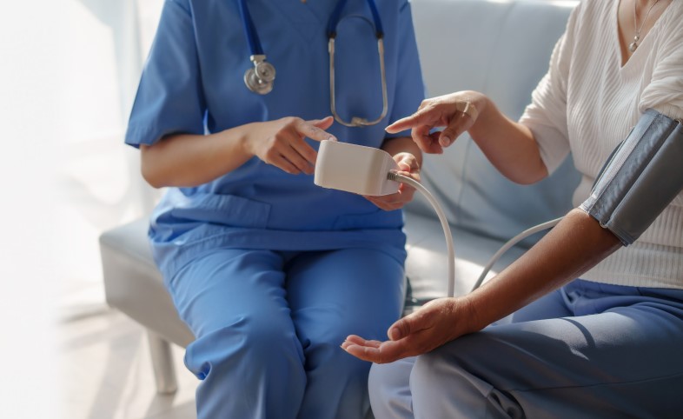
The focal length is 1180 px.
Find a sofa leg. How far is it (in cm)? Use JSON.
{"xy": [162, 364], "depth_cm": 268.0}
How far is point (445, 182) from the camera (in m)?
2.650
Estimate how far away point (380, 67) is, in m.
2.210
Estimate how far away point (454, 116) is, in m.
2.020
